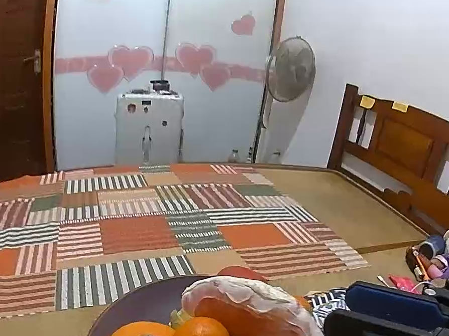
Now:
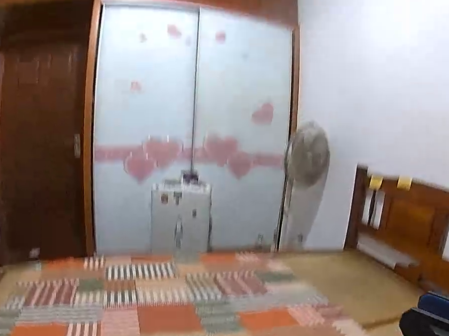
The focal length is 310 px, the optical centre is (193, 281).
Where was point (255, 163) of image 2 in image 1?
[233, 74]
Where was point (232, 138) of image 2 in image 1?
[207, 48]
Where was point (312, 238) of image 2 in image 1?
[291, 155]
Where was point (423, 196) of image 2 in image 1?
[420, 124]
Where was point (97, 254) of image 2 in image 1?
[57, 170]
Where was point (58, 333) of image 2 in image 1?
[7, 261]
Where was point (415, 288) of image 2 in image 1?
[405, 217]
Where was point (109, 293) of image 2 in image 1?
[68, 209]
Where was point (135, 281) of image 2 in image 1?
[98, 193]
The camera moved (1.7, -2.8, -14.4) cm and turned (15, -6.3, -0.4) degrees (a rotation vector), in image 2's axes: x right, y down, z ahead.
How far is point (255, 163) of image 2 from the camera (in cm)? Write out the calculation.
Same point in image 1: (233, 74)
Lens distortion: too large to triangulate
Depth: about 219.4 cm
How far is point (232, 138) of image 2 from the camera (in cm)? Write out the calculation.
Same point in image 1: (207, 48)
Lens distortion: too large to triangulate
Depth: about 208.3 cm
